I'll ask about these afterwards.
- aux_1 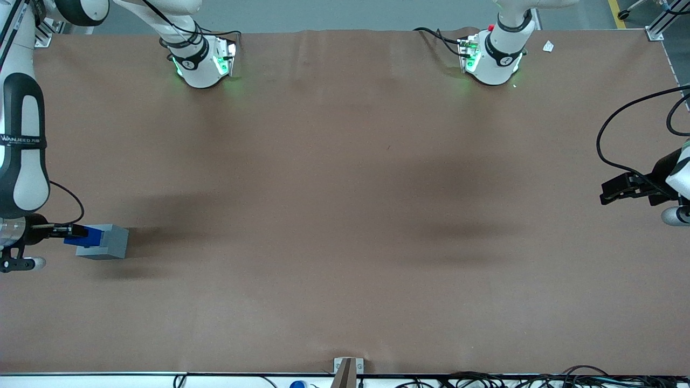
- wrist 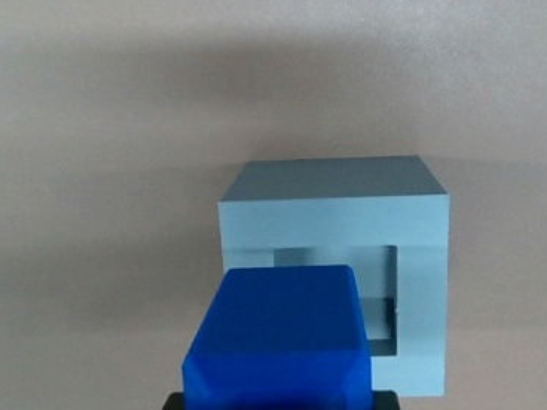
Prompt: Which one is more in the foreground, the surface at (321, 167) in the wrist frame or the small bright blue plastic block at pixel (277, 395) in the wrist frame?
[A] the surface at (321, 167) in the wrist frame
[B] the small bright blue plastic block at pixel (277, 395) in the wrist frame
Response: B

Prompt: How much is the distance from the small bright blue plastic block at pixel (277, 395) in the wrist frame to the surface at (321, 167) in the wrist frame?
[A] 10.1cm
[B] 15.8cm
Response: B

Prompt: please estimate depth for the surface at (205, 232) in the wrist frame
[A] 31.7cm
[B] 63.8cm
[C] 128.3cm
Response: A

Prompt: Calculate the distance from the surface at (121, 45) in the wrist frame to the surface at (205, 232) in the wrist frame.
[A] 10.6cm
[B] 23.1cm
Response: A

